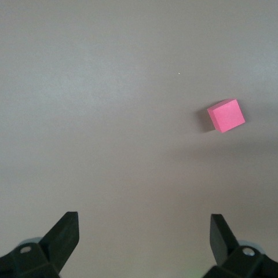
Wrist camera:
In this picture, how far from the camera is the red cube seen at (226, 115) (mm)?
502
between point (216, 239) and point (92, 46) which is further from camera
point (92, 46)
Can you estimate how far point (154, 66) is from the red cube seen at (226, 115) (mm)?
212
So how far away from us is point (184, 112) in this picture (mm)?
568
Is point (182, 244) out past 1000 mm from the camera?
Nope
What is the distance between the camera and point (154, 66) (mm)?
555
